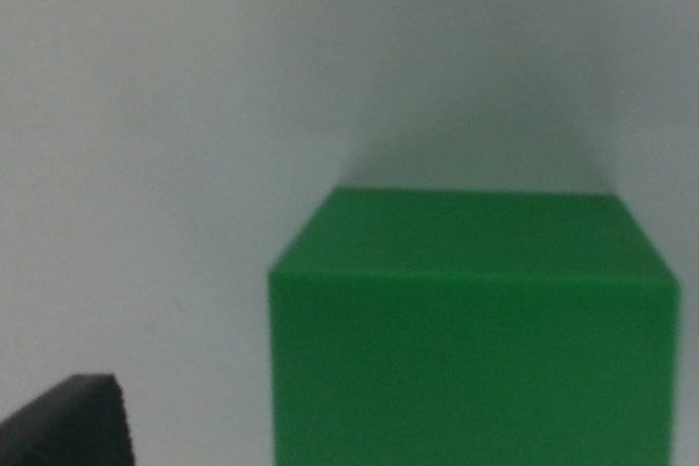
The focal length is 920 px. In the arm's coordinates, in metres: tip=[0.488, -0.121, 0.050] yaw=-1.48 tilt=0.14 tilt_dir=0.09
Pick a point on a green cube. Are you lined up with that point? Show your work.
Green cube: at (479, 367)
Spot straight below the gripper: (478, 414)
Error right in the picture ≈ 0.000 m
Error up in the picture ≈ 0.007 m
Picture right, in the arm's axes = (cos(yaw), sin(yaw)) = (cos(-1.48), sin(-1.48)) = (0.091, -0.996)
Picture up, in the arm's axes = (-sin(yaw), cos(yaw)) = (0.996, 0.091)
Move = error right × picture right + error up × picture up = 0.000 × (0.091, -0.996) + 0.007 × (0.996, 0.091) = (0.007, 0.001) m
Goal = tip + move = (0.488, -0.121) + (0.007, 0.001) = (0.495, -0.120) m
Distance to move = √(0.007² + 0.001²) = 0.007 m
Lined up (within 0.02 m)? 0.007 < 0.02, so yes
